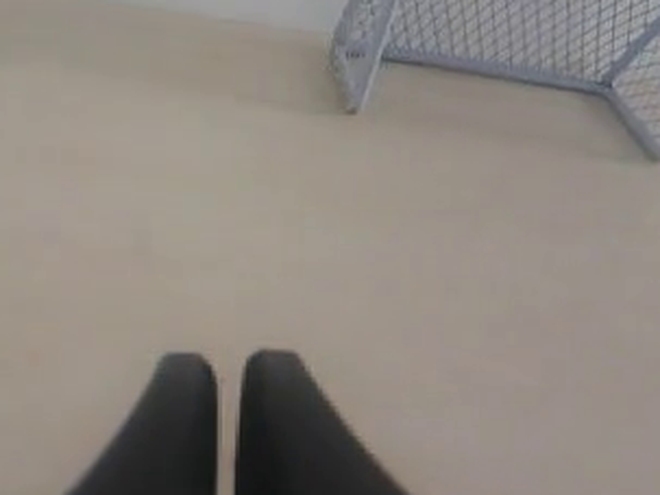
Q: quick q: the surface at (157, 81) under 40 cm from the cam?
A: nope
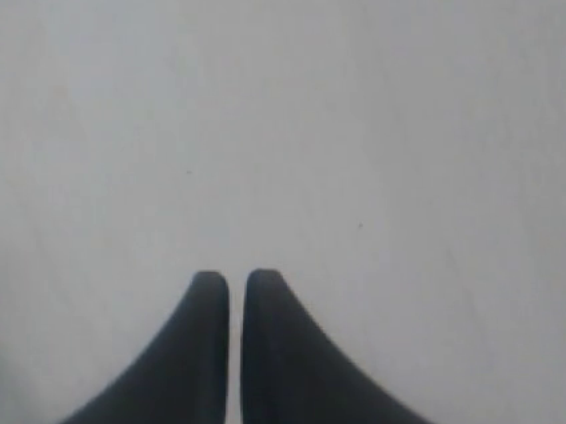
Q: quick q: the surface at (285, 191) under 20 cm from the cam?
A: yep
